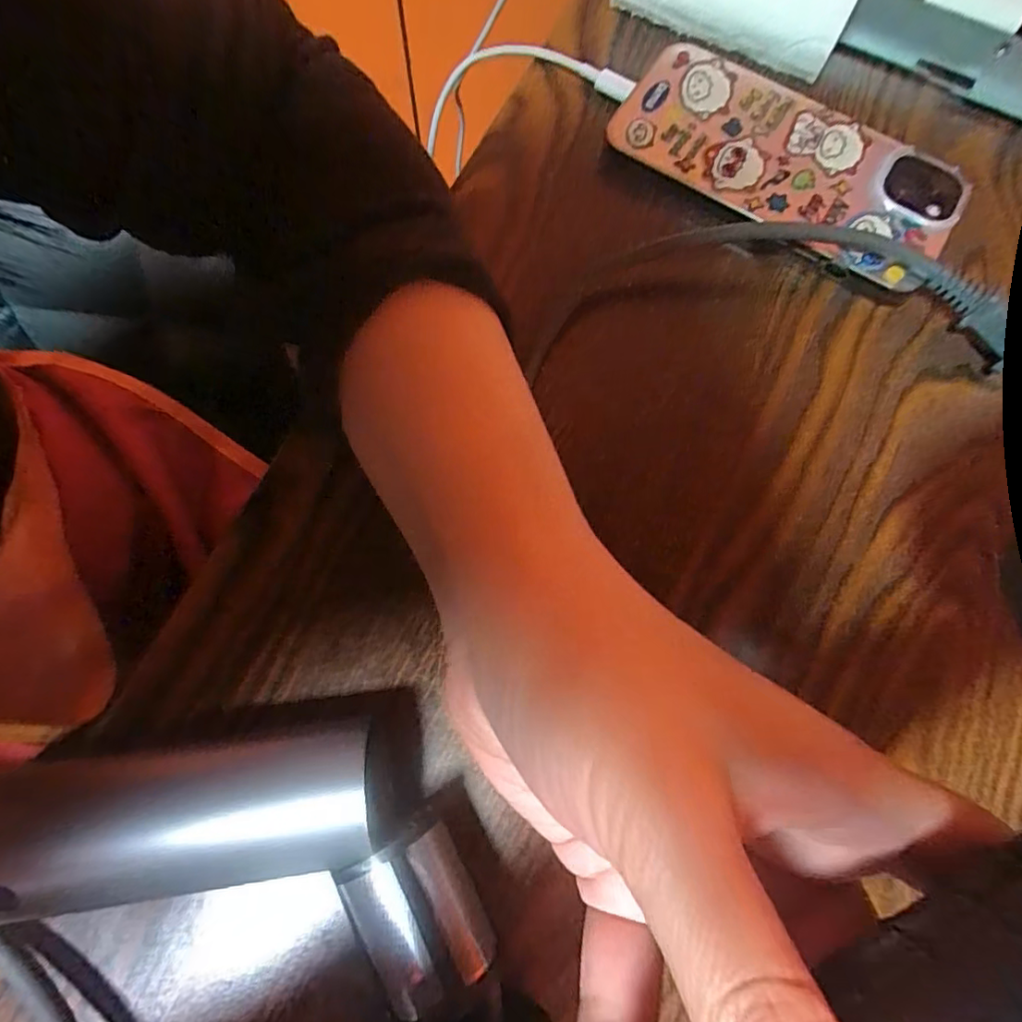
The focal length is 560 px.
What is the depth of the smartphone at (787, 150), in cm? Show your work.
Opposite edges: (634, 85), (947, 240)
True size parallel to the image plane ~ 13.9 cm
Size in the image = sqrt((947 - 634)**2 + (240 - 85)**2) = 349 px
Distance from the camera = focal length * true size / size in the image = 560 * 13.9 / 349 = 22.3 cm
